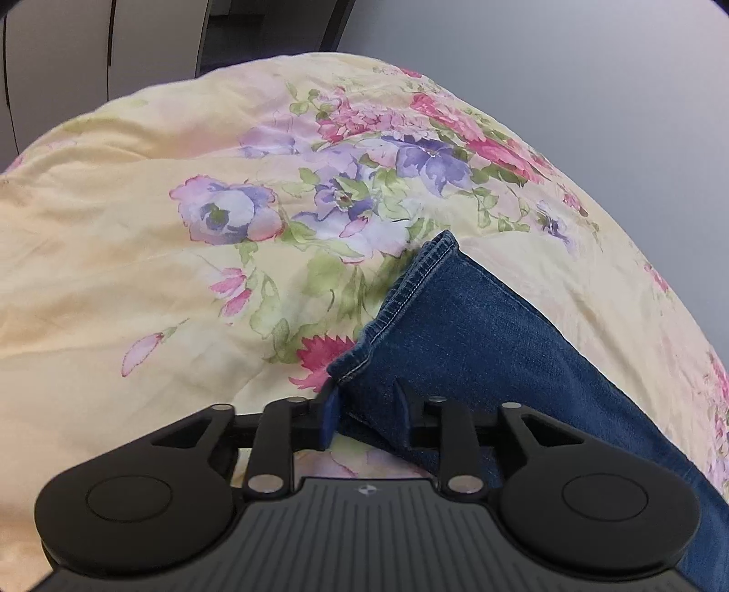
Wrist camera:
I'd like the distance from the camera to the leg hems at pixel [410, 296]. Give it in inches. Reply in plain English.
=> It's about 8.5 inches away.
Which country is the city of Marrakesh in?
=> Morocco
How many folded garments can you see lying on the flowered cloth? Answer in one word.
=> One
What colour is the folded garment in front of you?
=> Dark blue
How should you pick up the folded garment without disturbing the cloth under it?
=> Pinch only the garment's layers at the edge and lift slowly, so the cloth beneath isn't caught.
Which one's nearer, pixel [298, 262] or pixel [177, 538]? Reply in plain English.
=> It looks like pixel [177, 538] is nearer.
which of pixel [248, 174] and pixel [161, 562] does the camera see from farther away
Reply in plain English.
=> Pixel [248, 174], it's more distant.
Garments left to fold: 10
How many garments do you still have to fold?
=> There are 10 garments left to fold.
